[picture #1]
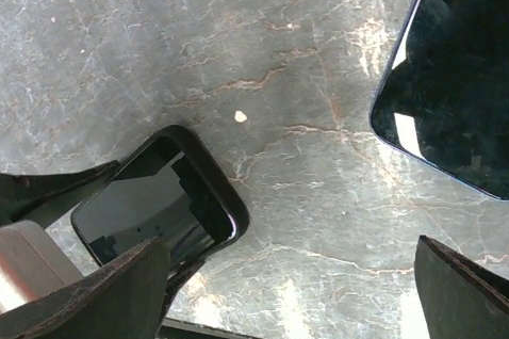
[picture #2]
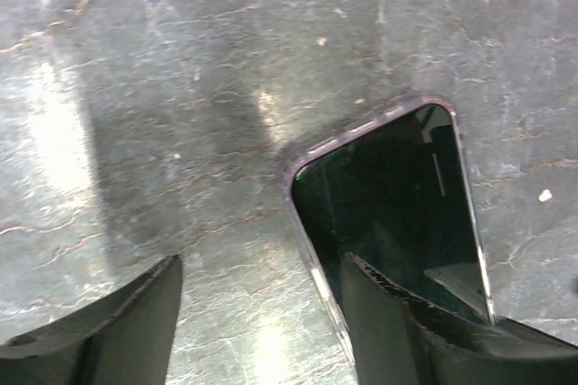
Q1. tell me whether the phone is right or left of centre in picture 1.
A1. left

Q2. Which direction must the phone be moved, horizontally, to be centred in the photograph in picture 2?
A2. left

